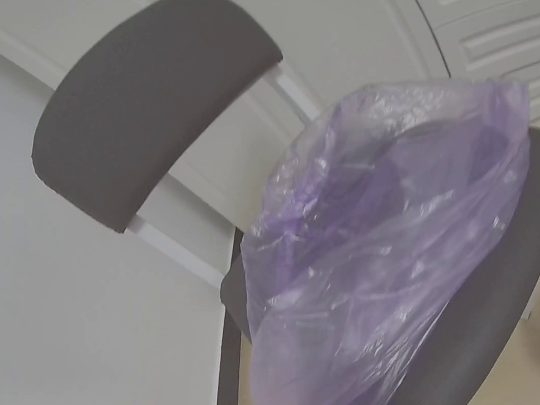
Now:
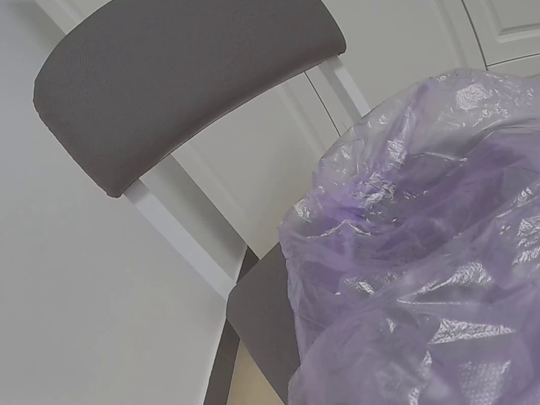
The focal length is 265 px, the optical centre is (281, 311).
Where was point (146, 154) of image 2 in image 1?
[137, 198]
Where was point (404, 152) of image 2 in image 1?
[328, 167]
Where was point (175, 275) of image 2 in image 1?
[176, 264]
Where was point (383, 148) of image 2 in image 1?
[312, 165]
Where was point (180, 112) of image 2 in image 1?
[154, 159]
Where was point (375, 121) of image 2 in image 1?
[304, 142]
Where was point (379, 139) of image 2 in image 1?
[309, 157]
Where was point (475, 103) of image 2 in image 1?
[381, 115]
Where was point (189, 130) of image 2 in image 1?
[164, 171]
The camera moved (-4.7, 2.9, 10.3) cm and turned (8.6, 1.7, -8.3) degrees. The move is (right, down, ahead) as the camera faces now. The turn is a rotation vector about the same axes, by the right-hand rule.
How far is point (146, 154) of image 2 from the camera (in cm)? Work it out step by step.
Same point in image 1: (137, 198)
Lens distortion: too large to triangulate
Depth ≈ 23.2 cm
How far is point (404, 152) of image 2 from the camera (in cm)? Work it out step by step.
Same point in image 1: (328, 167)
Lens distortion: too large to triangulate
Depth ≈ 20.4 cm
